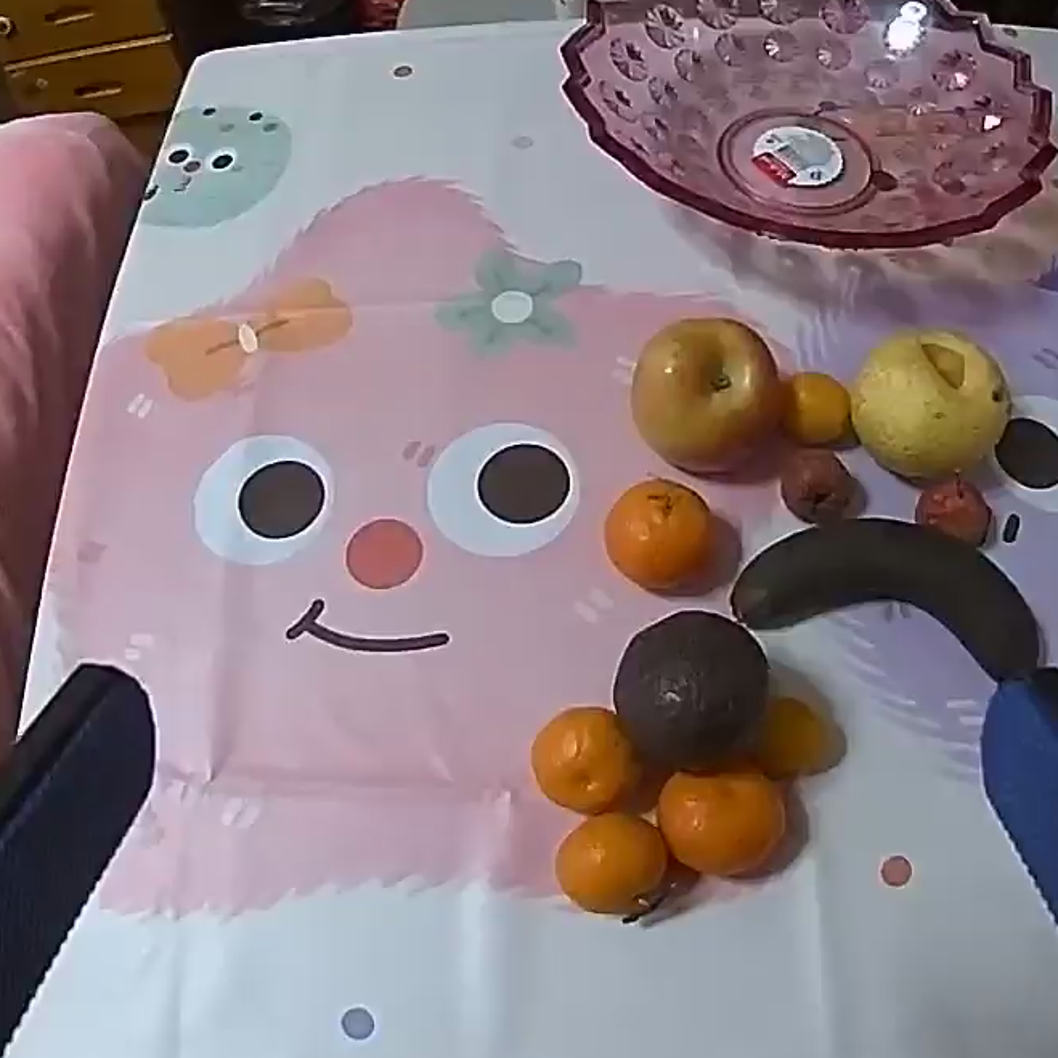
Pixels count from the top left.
(1) For my lab report, what is the width of the apple at (708, 390), in cm? Digits only.
Solution: 6.5
(2) The apple at (708, 390) — depth, in cm? Digits only.
Solution: 40.7
